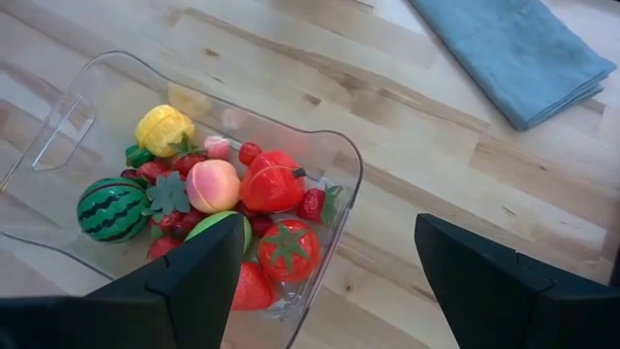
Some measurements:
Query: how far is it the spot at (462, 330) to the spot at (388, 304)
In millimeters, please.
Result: 232 mm
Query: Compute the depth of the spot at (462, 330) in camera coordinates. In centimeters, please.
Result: 8.3 cm
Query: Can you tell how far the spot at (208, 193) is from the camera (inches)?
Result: 11.6 in
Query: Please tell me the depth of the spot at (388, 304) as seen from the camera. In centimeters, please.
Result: 29.7 cm
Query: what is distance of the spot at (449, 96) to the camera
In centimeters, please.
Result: 35.2 cm
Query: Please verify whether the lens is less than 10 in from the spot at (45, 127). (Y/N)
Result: N
